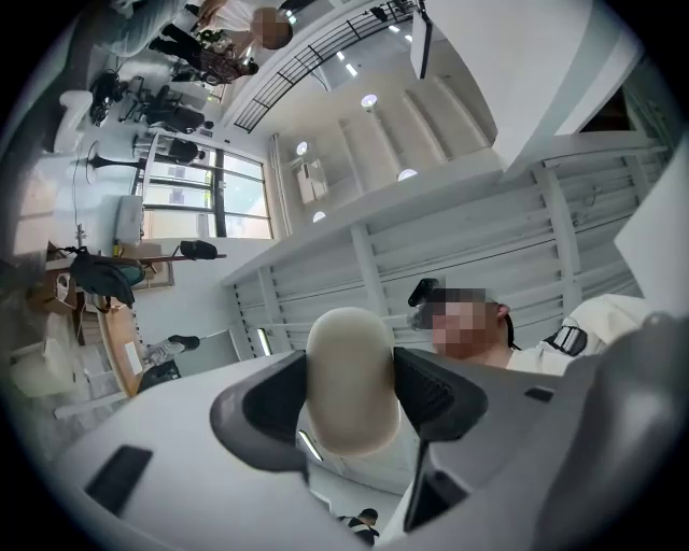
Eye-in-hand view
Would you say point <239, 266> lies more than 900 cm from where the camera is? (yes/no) no
